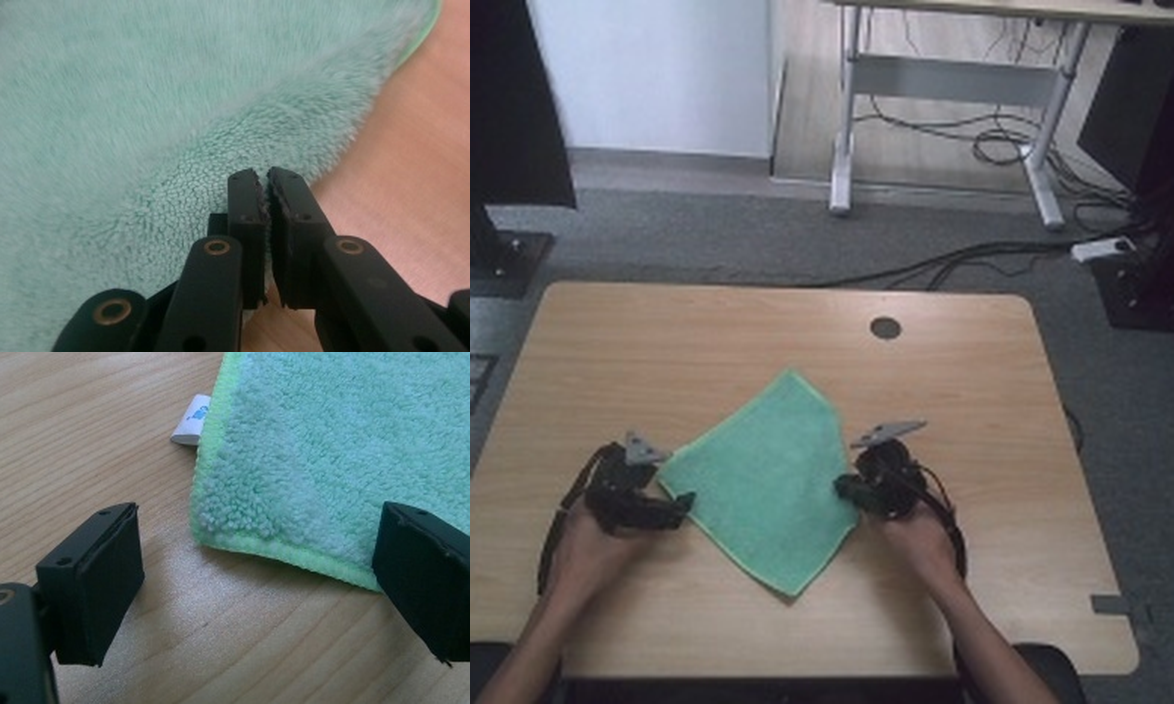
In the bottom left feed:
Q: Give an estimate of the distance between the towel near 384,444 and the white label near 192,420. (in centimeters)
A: About 6.9 cm.
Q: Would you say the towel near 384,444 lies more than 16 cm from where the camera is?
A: no
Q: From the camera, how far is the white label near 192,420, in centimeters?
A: Maybe 12.1 cm.
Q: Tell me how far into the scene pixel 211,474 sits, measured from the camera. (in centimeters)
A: Its depth is about 9.6 cm.
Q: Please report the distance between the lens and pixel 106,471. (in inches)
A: Looks like 4.7 in.
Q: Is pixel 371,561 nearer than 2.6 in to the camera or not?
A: no
